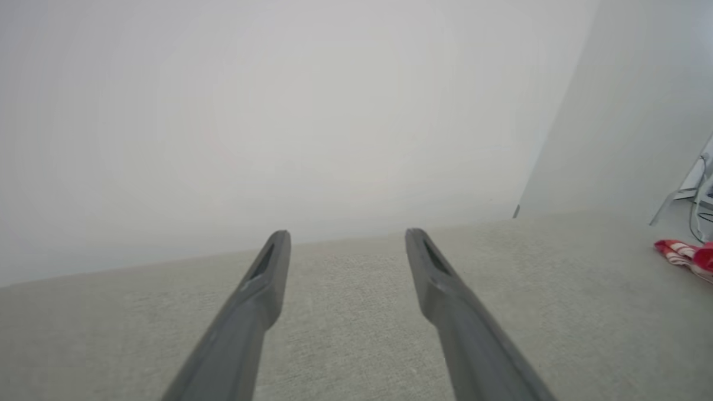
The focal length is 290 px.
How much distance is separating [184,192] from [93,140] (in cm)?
12.2

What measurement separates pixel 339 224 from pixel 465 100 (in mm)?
322

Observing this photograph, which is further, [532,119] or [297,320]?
[532,119]

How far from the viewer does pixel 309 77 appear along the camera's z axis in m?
0.400

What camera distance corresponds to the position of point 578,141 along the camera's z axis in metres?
0.693

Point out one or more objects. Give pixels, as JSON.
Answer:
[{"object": "garment", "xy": [696, 256]}]

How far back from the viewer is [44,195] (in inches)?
13.47

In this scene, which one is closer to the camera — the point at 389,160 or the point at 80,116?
the point at 80,116

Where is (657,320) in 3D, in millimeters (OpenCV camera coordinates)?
(300, 121, 283)

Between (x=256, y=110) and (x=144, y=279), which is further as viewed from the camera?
(x=256, y=110)

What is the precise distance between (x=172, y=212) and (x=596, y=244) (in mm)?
607

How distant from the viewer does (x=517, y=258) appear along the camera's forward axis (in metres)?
0.359

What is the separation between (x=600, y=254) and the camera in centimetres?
38.5

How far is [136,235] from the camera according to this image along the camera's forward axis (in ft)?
1.340

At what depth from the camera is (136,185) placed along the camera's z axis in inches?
14.95

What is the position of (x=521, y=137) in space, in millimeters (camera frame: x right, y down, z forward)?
(355, -137, 629)

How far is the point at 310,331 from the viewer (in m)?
0.244

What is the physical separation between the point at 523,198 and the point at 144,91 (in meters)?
0.794
